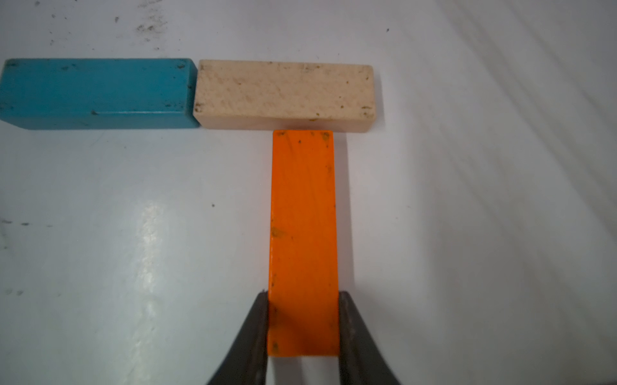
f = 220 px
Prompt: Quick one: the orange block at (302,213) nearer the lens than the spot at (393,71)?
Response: yes

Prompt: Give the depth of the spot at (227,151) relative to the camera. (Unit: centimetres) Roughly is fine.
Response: 11 centimetres

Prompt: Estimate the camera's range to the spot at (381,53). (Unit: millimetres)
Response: 130 millimetres

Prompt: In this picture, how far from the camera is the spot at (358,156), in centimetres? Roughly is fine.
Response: 11 centimetres

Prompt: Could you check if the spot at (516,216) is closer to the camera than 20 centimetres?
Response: yes

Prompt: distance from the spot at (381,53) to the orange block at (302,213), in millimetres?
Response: 105 millimetres

